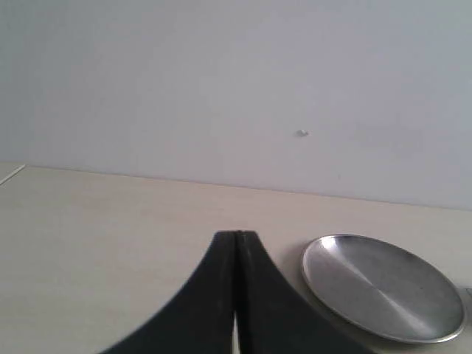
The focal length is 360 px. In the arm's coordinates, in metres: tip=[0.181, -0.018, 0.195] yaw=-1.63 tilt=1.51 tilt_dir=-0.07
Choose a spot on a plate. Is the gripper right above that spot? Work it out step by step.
Plate: at (383, 286)
Spot straight below the gripper: below the picture
Gap right in the picture ~ 0.217 m
Gap up in the picture ~ 0.270 m
Picture right, in the arm's axes = (cos(yaw), sin(yaw)) = (cos(-1.63), sin(-1.63)) = (-0.059, -0.998)
Picture up, in the arm's axes = (-sin(yaw), cos(yaw)) = (0.998, -0.059)
Move = gap right * picture right + gap up * picture up = 0.217 * (-0.059, -0.998) + 0.270 * (0.998, -0.059) = (0.257, -0.232) m
Target = tip + move = (0.181, -0.018) + (0.257, -0.232) = (0.438, -0.250) m
Distance to move = sqrt(0.257**2 + (-0.232)**2) = 0.346 m
Lined up (within 0.02 m)? 0.346 >= 0.02, so no
